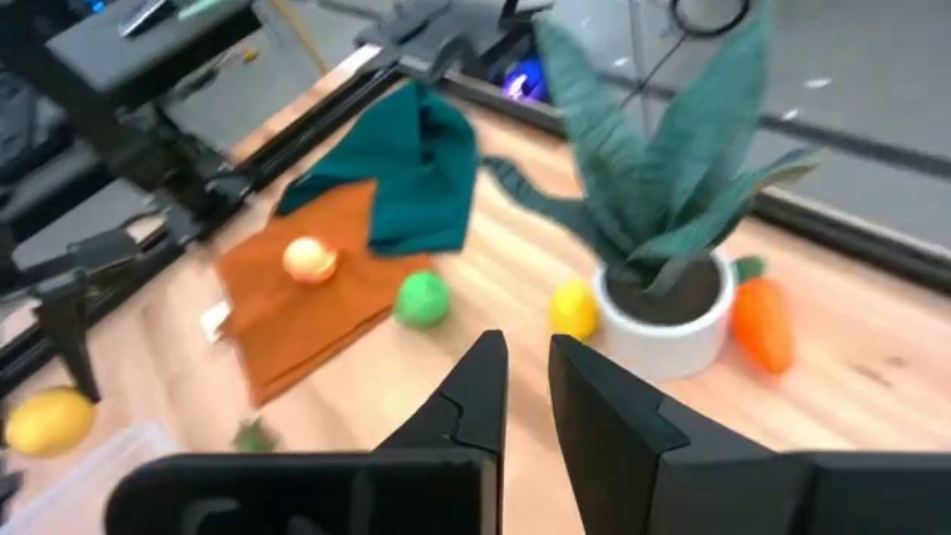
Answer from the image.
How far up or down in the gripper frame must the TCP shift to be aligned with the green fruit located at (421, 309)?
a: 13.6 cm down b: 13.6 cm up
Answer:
a
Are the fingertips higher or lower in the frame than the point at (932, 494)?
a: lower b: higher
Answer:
b
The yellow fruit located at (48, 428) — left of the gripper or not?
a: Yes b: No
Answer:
a
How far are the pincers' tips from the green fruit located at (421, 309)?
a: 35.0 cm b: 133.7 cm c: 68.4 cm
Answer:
a
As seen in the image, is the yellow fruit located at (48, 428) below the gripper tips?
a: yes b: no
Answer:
a
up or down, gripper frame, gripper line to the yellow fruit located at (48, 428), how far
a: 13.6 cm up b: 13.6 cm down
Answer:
b
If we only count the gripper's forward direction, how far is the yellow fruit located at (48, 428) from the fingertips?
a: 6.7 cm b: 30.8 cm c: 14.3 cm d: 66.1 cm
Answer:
c
